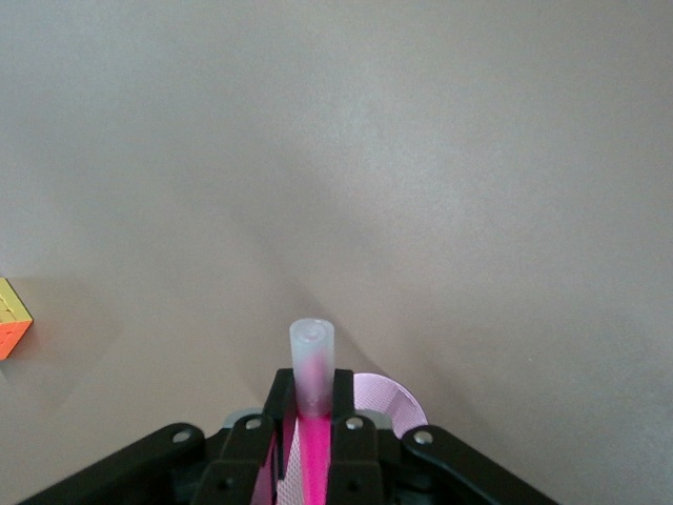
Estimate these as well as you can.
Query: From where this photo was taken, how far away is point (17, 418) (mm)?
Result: It's 402 mm away.
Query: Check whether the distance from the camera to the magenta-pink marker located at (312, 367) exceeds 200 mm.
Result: No.
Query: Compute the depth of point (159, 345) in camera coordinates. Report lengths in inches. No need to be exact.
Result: Roughly 13 in.
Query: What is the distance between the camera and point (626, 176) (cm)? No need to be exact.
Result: Its depth is about 23 cm.
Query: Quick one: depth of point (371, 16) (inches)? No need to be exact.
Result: Maybe 11 in.
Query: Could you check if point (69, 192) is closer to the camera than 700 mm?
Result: Yes.
